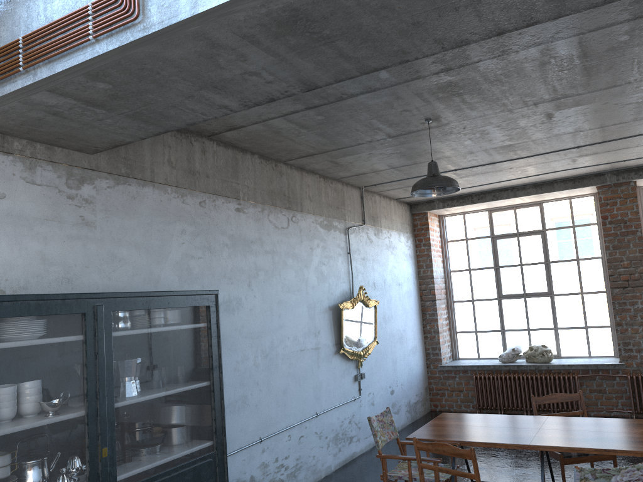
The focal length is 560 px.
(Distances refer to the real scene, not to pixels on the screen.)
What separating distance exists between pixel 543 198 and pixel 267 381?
21.2 ft

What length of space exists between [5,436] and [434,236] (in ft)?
28.7

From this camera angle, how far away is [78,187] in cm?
428

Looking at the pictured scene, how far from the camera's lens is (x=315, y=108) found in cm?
512

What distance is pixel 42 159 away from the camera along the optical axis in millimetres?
4041

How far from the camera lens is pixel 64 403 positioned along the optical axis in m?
3.35

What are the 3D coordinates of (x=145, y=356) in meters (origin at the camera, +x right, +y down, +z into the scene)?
(-1.24, 0.81, 3.93)

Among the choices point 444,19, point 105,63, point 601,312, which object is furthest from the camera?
point 601,312

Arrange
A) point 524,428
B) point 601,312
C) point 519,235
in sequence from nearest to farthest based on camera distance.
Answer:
point 524,428, point 601,312, point 519,235

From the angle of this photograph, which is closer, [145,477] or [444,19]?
[444,19]

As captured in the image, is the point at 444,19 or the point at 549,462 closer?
the point at 444,19

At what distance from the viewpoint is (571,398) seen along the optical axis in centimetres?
592

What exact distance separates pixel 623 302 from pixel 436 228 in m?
3.52

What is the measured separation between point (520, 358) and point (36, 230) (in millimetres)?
8462

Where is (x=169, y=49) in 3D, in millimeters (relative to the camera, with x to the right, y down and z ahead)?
(-754, -950, 2767)

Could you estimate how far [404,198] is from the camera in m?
10.0

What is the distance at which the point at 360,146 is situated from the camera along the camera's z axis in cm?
647

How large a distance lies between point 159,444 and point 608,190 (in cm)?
810

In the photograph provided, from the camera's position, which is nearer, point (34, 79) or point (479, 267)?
point (34, 79)

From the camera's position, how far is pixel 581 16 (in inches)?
146

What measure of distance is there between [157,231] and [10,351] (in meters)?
1.98

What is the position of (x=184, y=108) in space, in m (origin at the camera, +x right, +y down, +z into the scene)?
(-0.88, -0.85, 3.58)

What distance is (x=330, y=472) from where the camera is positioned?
275 inches
